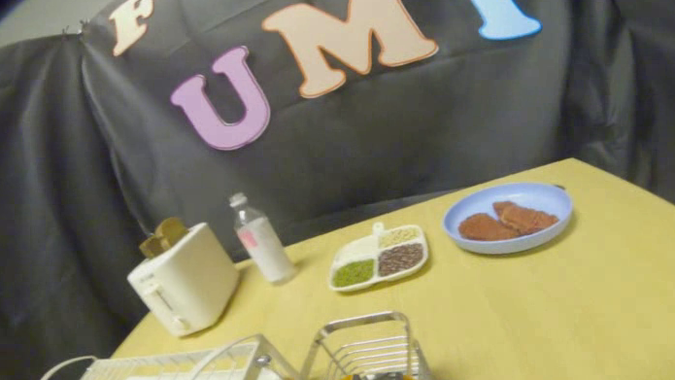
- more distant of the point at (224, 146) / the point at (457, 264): point at (224, 146)
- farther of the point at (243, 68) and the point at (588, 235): point at (243, 68)
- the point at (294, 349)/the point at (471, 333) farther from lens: point at (294, 349)
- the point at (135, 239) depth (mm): 999
